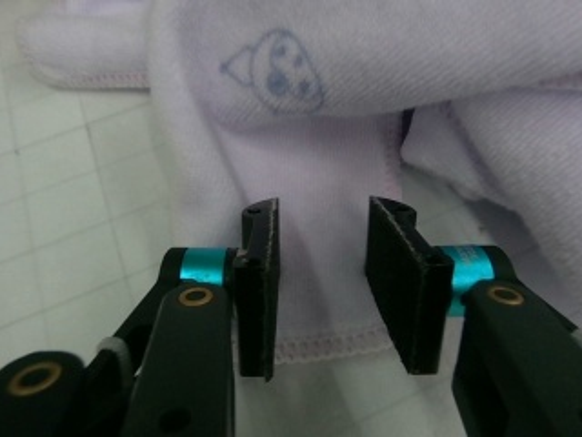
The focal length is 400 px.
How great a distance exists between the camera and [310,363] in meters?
0.09

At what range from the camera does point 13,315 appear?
0.344ft

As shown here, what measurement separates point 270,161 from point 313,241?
0.097 feet

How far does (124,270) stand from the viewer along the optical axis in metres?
0.11

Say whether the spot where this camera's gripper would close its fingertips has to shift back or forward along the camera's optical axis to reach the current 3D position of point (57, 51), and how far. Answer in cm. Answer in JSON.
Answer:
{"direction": "forward", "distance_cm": 3.1}

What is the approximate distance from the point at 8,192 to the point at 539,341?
143 mm

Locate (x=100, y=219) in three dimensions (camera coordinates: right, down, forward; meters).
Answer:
(-0.057, 0.000, 0.116)

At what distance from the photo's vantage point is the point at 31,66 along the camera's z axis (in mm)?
143

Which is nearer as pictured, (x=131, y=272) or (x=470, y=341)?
(x=470, y=341)

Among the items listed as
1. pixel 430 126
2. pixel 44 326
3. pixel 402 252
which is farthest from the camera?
pixel 430 126

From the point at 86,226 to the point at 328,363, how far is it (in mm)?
79

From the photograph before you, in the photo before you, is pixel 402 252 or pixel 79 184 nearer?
pixel 402 252

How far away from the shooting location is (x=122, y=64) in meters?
0.14

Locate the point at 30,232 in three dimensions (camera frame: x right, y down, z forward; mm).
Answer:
(-78, 4, 115)

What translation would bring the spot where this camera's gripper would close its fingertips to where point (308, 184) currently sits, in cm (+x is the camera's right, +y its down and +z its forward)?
(-0.2, -1.6, 0.4)

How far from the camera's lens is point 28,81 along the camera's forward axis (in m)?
0.14

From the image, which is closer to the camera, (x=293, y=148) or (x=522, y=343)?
(x=522, y=343)

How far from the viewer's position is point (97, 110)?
0.439 feet

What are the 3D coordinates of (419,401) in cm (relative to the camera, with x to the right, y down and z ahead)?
(3.1, 4.4, 9.6)

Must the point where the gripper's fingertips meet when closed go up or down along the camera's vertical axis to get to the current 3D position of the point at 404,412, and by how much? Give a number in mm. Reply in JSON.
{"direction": "down", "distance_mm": 40}

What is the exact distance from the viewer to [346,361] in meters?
0.10

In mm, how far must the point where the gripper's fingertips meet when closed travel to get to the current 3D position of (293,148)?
29

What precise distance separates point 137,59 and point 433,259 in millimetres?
125

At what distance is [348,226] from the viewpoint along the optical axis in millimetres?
109

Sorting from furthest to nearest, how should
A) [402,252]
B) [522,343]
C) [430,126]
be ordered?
1. [430,126]
2. [402,252]
3. [522,343]

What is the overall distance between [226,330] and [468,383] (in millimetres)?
43
